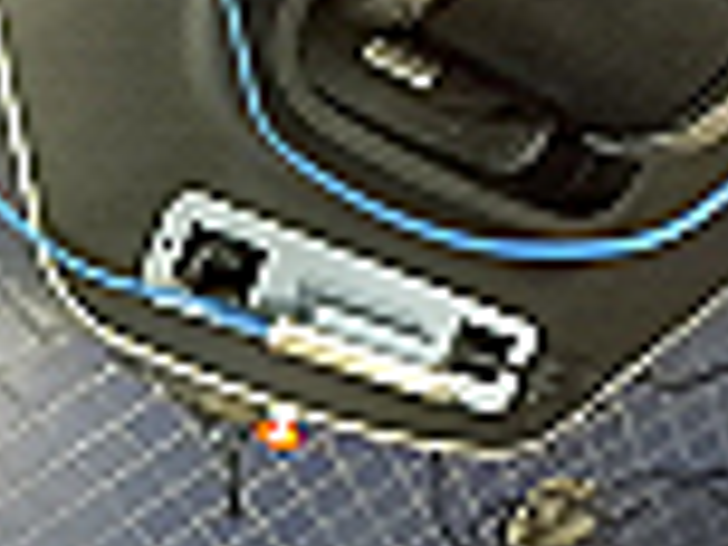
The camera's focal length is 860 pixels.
The range from the camera to the spot at (x=550, y=4) is three hundred forty-six millimetres.
The estimated depth of the spot at (x=569, y=407) from the camera is five hundred nineteen millimetres.
Ranking the spot at (x=368, y=263) and the spot at (x=359, y=502) by depth, the farther comes out as the spot at (x=359, y=502).
In this image, the depth of the spot at (x=589, y=225) is roughly four hundred fifty-one millimetres.
The real-world distance between the spot at (x=569, y=407) and the spot at (x=215, y=158) is approximately two hundred sixty-two millimetres.
In the real scene, the spot at (x=368, y=263) and the spot at (x=550, y=4) are separated by one hundred forty-seven millimetres, point to point.
The distance between the lens and the spot at (x=215, y=158) is three hundred ninety millimetres.
